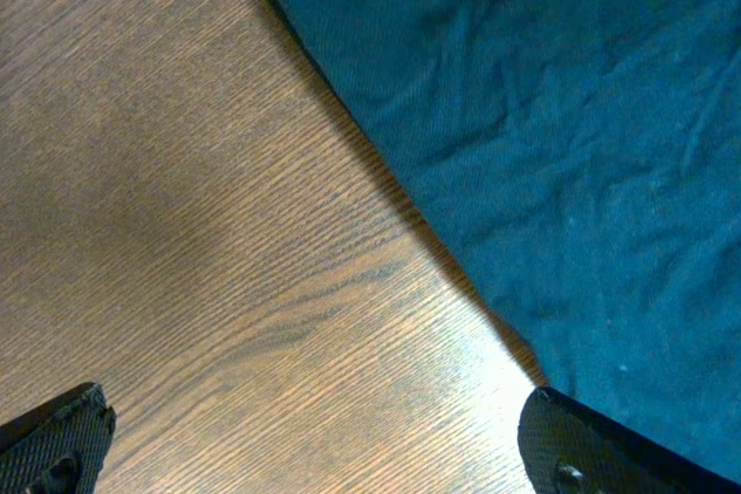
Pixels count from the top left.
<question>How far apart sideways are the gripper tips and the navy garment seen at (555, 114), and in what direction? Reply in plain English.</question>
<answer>The lateral move that lines the hand up with the navy garment seen at (555, 114) is 0.100 metres to the right.</answer>
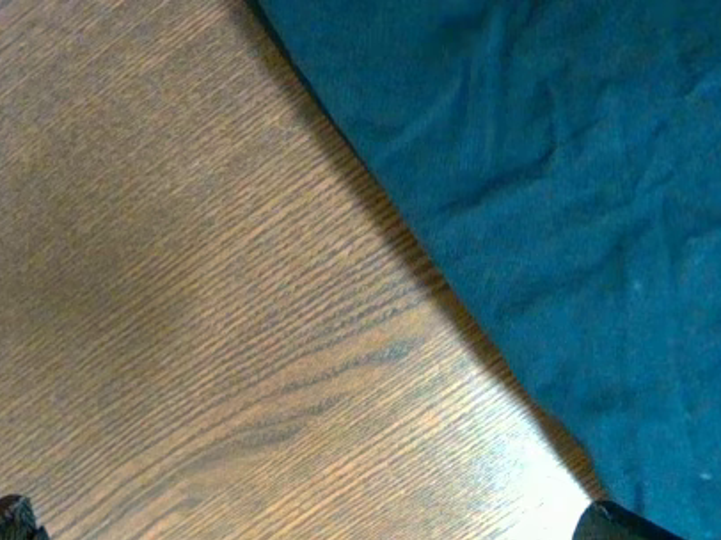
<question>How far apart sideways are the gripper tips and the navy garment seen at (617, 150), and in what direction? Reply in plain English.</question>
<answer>The lateral move that lines the hand up with the navy garment seen at (617, 150) is 0.100 metres to the right.</answer>
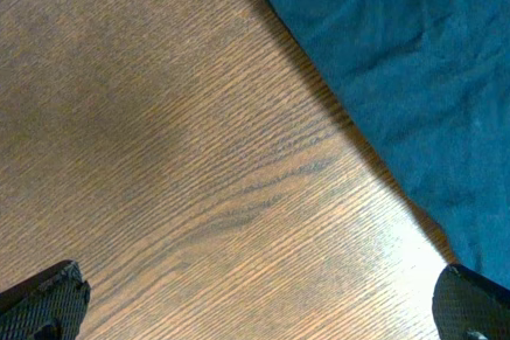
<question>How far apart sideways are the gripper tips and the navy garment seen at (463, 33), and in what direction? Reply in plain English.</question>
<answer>The lateral move that lines the hand up with the navy garment seen at (463, 33) is 0.100 metres to the right.</answer>
